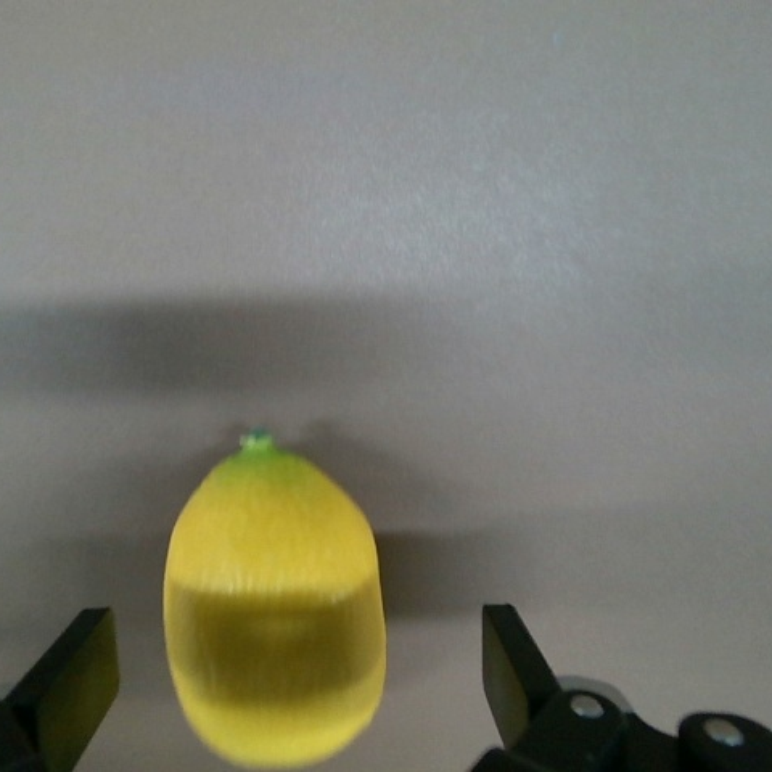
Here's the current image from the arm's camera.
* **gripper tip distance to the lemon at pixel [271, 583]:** 2 centimeters
